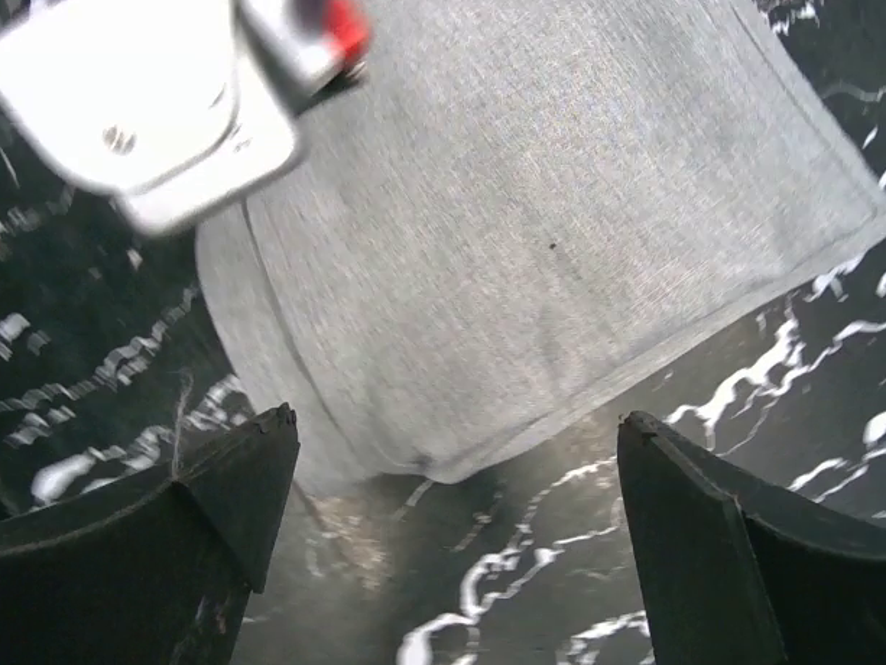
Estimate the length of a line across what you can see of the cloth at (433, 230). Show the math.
True size ≈ 28.9 cm
Opposite edges: (228, 353), (769, 31)
Apparent size = √((769 − 228)² + (353 − 31)²) = 630 px
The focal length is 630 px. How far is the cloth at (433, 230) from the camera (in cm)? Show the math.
Distance from the camera = focal length × true size / apparent size = 630 × 28.9 / 630 = 28.9 cm
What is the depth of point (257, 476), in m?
0.12
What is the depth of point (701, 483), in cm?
9.5
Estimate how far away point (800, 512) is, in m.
0.08
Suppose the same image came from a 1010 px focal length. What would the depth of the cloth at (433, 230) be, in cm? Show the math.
Distance from the camera = focal length × true size / apparent size = 1010 × 28.9 / 630 = 46.3 cm
